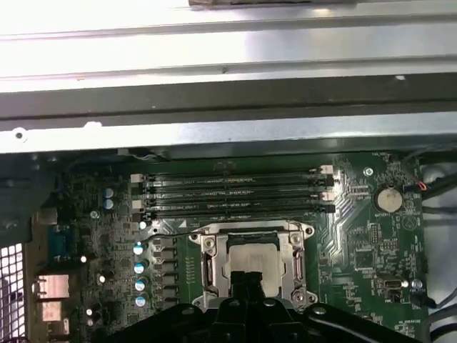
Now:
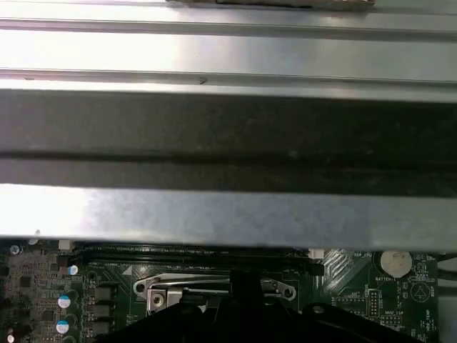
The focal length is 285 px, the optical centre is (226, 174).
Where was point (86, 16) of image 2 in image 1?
[124, 23]
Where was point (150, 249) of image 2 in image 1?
[198, 205]
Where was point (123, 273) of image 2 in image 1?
[180, 226]
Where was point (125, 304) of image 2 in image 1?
[183, 249]
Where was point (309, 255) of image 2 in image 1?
[323, 198]
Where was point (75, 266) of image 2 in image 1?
[143, 222]
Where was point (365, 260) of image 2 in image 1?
[366, 201]
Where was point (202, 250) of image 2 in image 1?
[239, 203]
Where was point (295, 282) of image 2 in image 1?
[313, 222]
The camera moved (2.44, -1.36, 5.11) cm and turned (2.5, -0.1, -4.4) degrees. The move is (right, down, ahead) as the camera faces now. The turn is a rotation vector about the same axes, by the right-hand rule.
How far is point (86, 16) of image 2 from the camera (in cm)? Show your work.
Match in image 1: (124, 23)
Lens distortion: small
Corrected for the turn = (124, 23) rotated by (-2.5, 0.1, 4.4) degrees = (138, 32)
Disparity in x = 138 - 86 = 52 px
Pixels from centre = 138 - 226 = -88 px
Depth = (focal length · move right - pixels from centre · move ahead) / disparity = (285 · 2.44 - (-88) · 5.11) / 52 = (695.4 - (-449.68)) / 52 = 1145.08 / 52 = 22.0 cm
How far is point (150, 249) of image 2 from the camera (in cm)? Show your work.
Match in image 1: (198, 205)
Lens distortion: small
Corrected for the turn = (198, 205) rotated by (-2.5, 0.1, 4.4) degrees = (196, 215)
Disparity in x = 196 - 150 = 46 px
Pixels from centre = 196 - 226 = -30 px
Depth = (focal length · move right - pixels from centre · move ahead) / disparity = (285 · 2.44 - (-30) · 5.11) / 46 = (695.4 - (-153.3)) / 46 = 848.7 / 46 = 18.4 cm
